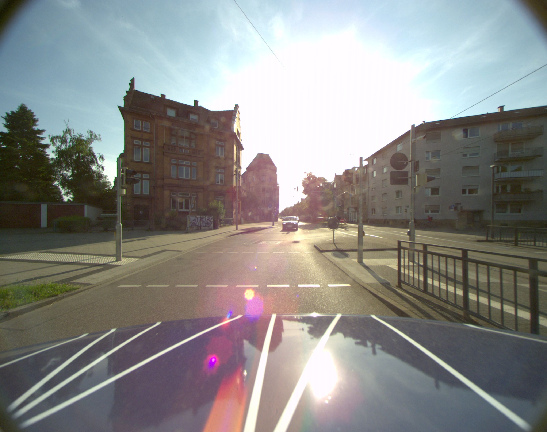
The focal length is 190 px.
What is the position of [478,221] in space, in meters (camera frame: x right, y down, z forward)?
(30.82, 0.54, 29.08)

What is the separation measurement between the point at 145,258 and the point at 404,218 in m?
37.6

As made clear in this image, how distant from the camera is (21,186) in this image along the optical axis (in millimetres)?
32887

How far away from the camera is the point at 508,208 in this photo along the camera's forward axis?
27465 millimetres

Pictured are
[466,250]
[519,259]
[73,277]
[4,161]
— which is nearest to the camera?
[73,277]

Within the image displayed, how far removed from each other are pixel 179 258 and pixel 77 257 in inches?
140

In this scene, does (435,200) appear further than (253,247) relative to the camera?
Yes

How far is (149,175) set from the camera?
865 inches

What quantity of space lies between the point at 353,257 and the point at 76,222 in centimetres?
2047

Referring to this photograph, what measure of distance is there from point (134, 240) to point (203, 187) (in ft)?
42.1

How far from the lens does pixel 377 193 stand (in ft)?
139

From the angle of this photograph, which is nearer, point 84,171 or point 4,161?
point 84,171

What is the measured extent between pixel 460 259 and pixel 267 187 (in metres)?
53.5

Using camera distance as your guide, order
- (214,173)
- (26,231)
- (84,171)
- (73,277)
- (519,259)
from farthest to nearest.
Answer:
(84,171) → (214,173) → (26,231) → (519,259) → (73,277)

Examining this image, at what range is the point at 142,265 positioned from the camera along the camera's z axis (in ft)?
22.0

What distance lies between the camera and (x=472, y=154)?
94.8 ft

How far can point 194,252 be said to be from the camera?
30.4 feet

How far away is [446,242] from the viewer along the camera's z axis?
1306cm

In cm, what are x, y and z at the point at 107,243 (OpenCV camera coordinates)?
(-919, 141, 1058)

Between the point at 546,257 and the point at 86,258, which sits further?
the point at 546,257

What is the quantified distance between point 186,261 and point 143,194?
1886cm

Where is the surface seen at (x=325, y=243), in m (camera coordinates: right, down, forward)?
(3.32, 1.66, 12.43)

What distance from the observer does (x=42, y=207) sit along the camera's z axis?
17599 millimetres
